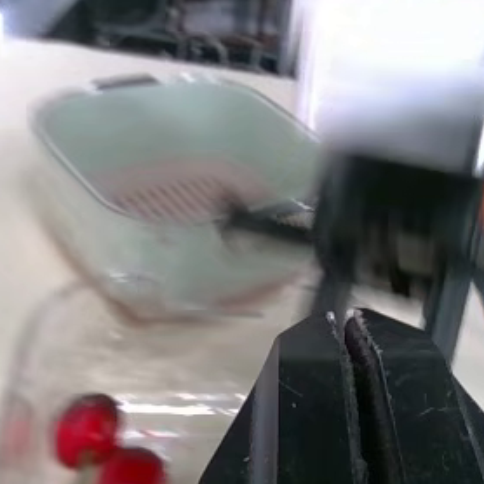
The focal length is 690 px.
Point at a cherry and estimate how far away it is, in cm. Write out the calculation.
Location: (86, 439)
Endpoints: (87, 396), (87, 462)
Apparent size = 462 − 396 = 66 px
Physical size ≈ 2.7 cm
Distance = focal length × physical size ÷ apparent size = 690 × 2.7 ÷ 66 = 28.2 cm
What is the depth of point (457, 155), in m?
0.128
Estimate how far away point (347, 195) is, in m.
0.161
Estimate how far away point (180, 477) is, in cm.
29.0
